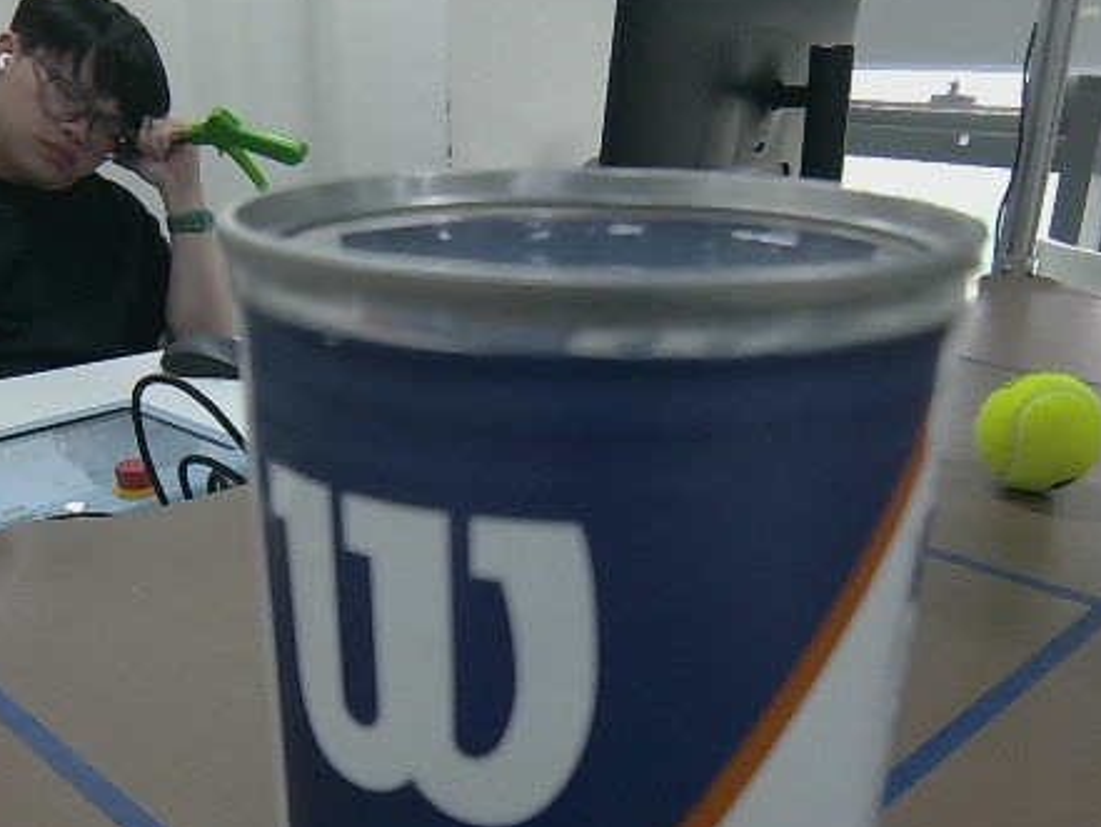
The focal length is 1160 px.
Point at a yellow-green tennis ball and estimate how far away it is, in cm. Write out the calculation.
Position in the image: (1042, 430)
Edges: (1016, 379), (1067, 481)
Apparent size = sqrt((1067 - 1016)^2 + (481 - 379)^2) = 114 px
Physical size: about 6.3 cm
Distance from the camera = focal length * physical size / apparent size = 1160 * 6.3 / 114 = 64.1 cm
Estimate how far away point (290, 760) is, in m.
0.125
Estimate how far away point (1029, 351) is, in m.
0.974
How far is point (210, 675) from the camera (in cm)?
45.7
